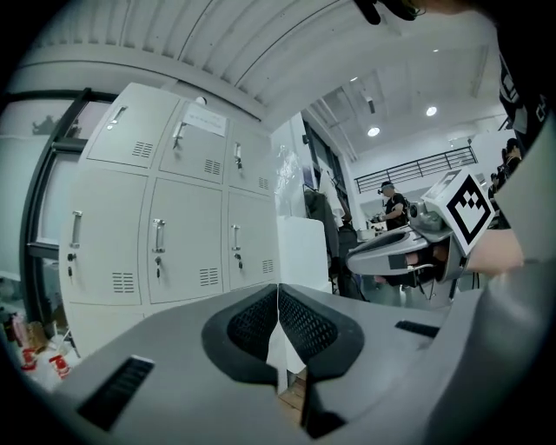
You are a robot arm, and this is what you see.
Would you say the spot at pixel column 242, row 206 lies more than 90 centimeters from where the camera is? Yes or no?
no

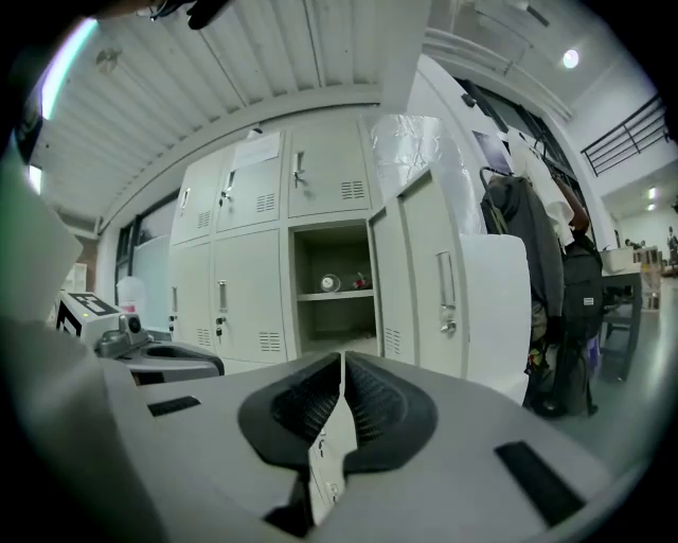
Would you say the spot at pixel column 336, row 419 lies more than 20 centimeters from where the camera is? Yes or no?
yes

